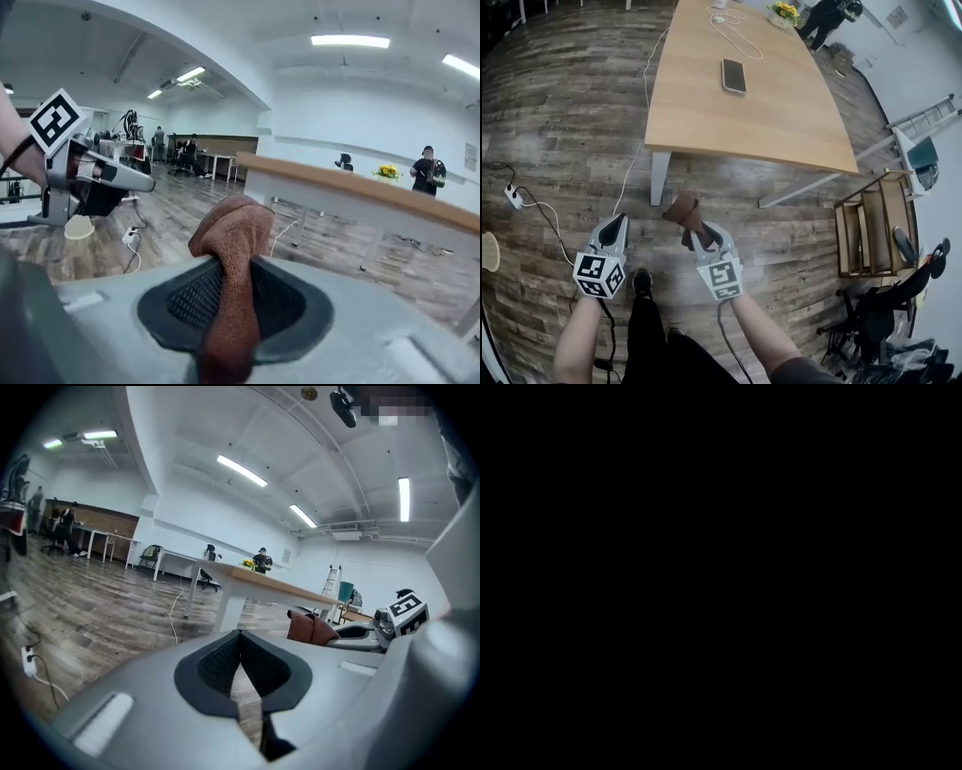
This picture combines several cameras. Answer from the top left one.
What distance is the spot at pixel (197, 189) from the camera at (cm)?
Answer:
278.4 cm from the camera.
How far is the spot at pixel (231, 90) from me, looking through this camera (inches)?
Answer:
That's 156.6 in.
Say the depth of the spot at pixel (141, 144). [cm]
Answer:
Its depth is about 141.0 cm.
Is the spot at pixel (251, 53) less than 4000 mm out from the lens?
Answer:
yes
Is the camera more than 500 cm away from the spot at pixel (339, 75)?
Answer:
no
